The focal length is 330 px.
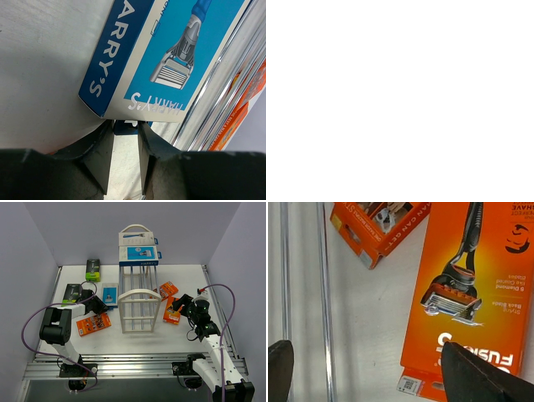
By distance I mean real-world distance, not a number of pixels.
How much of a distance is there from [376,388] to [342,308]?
9.6cm

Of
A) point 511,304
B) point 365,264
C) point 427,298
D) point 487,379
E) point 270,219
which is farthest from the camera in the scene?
point 270,219

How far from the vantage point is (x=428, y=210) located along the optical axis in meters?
0.341

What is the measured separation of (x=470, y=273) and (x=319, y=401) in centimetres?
21.1

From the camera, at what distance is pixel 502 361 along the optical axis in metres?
0.269

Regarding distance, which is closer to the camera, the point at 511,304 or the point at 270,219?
the point at 511,304

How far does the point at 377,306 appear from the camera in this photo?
353 millimetres

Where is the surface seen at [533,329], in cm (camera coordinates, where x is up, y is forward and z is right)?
(-2.3, 28.7, 10.9)

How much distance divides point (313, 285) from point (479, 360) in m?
0.309

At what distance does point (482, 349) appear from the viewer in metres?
0.277

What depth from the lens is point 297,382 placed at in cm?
37.7

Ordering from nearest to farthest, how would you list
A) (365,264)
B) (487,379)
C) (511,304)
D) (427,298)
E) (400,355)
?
(487,379)
(511,304)
(427,298)
(400,355)
(365,264)

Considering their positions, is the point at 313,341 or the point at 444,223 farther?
the point at 313,341

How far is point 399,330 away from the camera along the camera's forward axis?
13.27 inches

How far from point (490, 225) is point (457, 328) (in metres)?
0.093

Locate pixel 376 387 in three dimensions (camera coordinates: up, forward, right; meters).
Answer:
(-0.086, 0.335, -0.026)

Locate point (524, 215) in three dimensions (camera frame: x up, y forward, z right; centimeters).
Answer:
(7.1, 28.4, 10.1)

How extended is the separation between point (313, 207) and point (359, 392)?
0.239 meters

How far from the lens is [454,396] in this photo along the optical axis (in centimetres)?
13.0

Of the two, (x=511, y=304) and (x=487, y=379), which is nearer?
(x=487, y=379)

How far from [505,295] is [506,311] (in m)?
0.013

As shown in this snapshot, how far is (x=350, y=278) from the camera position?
0.374m

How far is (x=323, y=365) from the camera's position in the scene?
36.7cm
